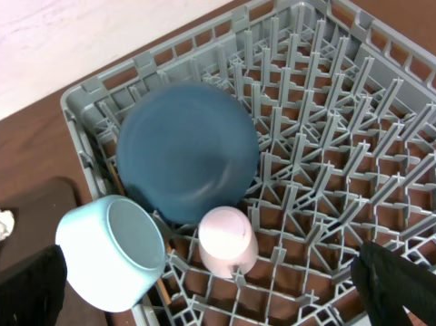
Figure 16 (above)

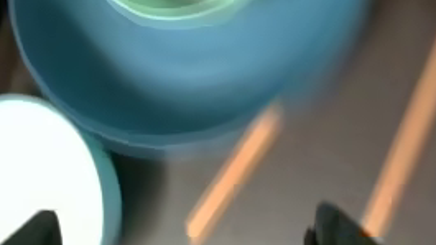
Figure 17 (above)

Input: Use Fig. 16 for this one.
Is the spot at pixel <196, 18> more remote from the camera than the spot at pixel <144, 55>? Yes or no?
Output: Yes.
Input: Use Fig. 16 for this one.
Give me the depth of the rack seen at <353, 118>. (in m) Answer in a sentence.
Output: It's roughly 0.452 m from the lens.
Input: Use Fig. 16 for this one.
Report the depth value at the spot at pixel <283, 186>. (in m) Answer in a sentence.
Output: The camera is 0.432 m from the spot at pixel <283, 186>.
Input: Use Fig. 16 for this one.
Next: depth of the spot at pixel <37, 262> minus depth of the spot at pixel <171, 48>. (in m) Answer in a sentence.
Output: I'd say -0.434 m.
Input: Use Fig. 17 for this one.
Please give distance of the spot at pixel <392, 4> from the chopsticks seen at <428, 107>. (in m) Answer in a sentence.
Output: My estimate is 0.056 m.
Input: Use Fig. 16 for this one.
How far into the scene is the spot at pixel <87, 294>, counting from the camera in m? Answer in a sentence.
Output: I'd estimate 0.254 m.
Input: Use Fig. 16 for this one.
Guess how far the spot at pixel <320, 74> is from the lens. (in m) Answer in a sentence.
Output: I'd estimate 0.517 m.
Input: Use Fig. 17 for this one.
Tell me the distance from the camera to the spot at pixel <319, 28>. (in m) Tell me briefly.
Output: 0.262 m or so.
